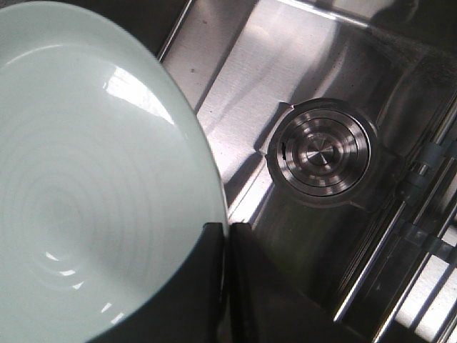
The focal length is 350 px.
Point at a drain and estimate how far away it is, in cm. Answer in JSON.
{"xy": [319, 151], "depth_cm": 42.1}
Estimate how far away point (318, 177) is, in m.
0.413
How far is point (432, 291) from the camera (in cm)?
32.4
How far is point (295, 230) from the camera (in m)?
0.416
